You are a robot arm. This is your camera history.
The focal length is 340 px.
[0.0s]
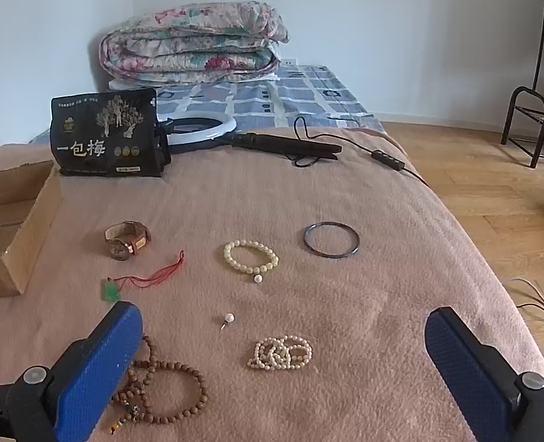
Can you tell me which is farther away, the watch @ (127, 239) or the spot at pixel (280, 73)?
the spot at pixel (280, 73)
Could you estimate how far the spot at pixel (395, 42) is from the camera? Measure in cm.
157.2 centimetres
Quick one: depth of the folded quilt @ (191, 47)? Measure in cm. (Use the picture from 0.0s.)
116.0 centimetres
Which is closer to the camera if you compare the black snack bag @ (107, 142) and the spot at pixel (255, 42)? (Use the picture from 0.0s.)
the black snack bag @ (107, 142)
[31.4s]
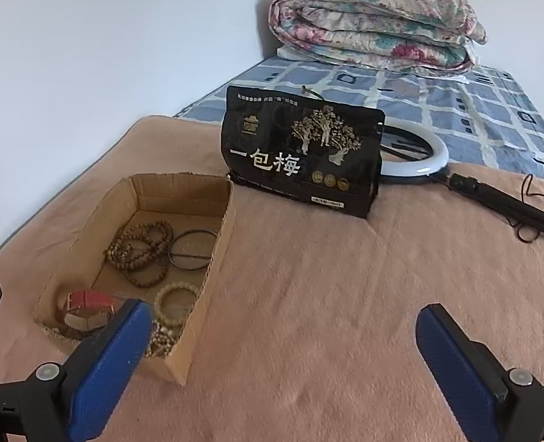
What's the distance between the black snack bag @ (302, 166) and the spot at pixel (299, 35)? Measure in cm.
80.5 centimetres
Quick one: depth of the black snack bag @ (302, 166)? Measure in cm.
46.8 centimetres
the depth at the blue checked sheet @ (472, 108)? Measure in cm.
80.0 centimetres
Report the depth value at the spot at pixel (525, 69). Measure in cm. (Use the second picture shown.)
115.2 centimetres
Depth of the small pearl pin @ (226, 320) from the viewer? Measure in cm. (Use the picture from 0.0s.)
31.8 centimetres
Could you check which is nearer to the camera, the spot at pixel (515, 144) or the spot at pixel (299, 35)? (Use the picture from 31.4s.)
the spot at pixel (515, 144)
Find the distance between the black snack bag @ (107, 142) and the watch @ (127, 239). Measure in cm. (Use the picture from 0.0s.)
23.2 centimetres
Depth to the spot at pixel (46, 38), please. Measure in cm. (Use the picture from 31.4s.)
42.2 centimetres
